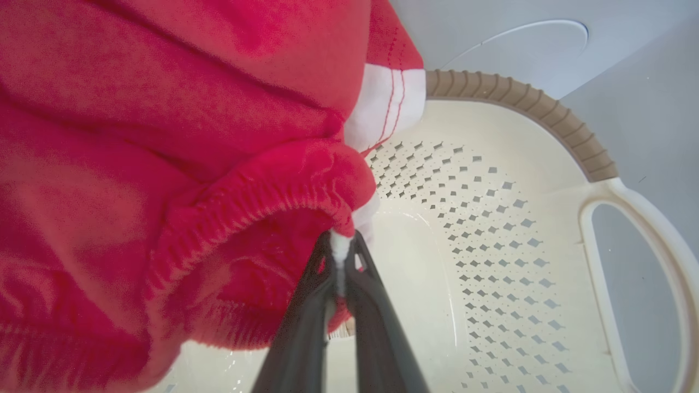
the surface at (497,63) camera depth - 215mm
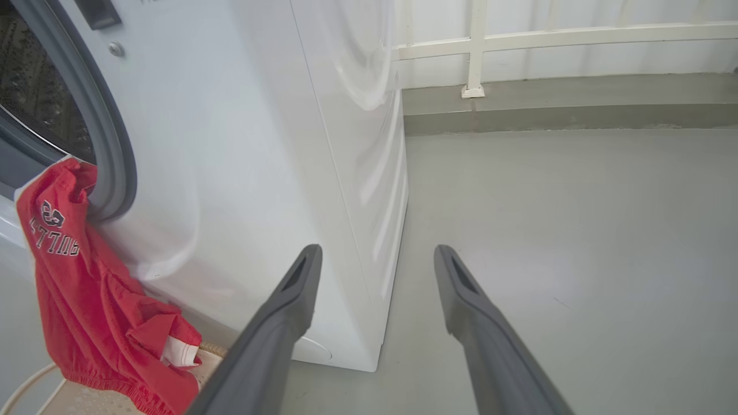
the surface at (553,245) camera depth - 570mm
